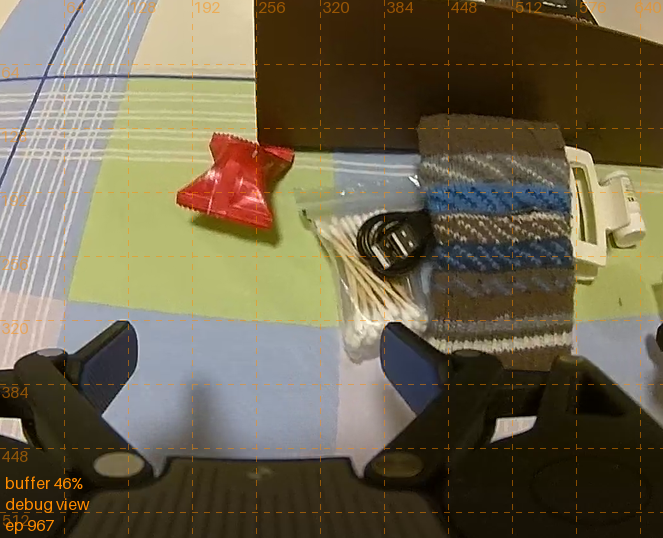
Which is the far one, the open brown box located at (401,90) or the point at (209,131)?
The point at (209,131)
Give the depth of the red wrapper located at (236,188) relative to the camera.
About 23.6 cm
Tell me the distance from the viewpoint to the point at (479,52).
About 21.6 cm
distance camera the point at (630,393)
About 24.7 cm
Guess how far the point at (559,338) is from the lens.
About 22.8 cm
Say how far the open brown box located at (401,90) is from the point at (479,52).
About 4.8 cm
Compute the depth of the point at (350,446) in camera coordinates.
About 22.1 cm
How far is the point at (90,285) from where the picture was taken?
About 23.5 cm
